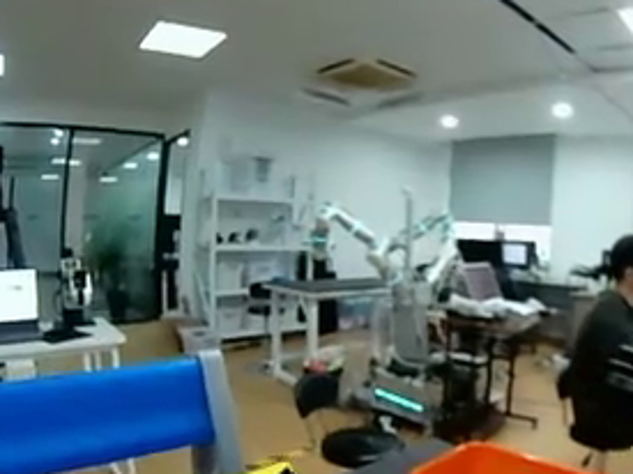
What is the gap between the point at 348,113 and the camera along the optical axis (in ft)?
17.82

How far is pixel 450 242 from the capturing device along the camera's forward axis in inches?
136.44

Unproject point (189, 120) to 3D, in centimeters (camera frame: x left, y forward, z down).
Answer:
(153.2, 549.6, -134.1)

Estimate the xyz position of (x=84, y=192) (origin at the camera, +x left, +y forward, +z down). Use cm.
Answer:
(284.2, 540.5, -58.8)

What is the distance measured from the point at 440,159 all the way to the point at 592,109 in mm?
2816

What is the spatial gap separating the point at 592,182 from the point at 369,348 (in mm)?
3149

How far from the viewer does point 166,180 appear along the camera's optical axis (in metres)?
6.05

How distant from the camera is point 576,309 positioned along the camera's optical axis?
3535 millimetres

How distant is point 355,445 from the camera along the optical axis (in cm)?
170.6

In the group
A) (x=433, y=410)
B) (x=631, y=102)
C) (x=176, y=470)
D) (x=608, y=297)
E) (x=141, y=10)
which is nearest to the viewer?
(x=608, y=297)

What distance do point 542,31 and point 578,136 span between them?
8.736ft

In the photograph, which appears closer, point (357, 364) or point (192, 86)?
point (357, 364)

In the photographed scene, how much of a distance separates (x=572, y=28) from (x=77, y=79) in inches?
176.91

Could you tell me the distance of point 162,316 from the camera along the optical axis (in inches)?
232.24

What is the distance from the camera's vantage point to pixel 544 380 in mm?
3546

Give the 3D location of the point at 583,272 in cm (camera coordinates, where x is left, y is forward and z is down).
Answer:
(-242.6, 399.4, 30.2)

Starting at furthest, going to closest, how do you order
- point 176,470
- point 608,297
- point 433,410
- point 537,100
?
point 537,100 > point 433,410 > point 176,470 > point 608,297

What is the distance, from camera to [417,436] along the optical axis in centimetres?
259.5

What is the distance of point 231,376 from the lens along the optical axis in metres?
3.78

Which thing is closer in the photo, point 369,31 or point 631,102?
point 369,31

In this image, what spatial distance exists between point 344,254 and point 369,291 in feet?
7.38

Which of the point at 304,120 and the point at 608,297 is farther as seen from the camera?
the point at 304,120

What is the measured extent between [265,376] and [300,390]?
2.16m
